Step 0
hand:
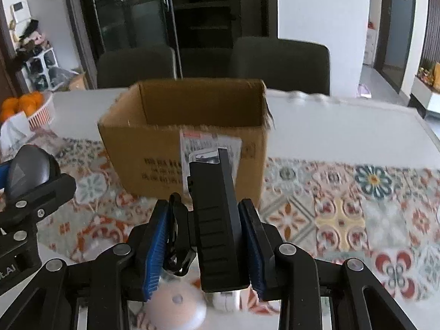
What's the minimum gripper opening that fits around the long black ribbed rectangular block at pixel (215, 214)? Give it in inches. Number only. 0.8
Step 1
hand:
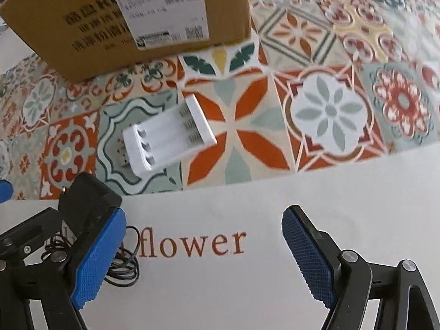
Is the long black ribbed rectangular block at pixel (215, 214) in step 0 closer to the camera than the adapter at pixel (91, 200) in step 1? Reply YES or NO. YES.
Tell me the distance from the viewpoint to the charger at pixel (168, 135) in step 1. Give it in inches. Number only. 7.8
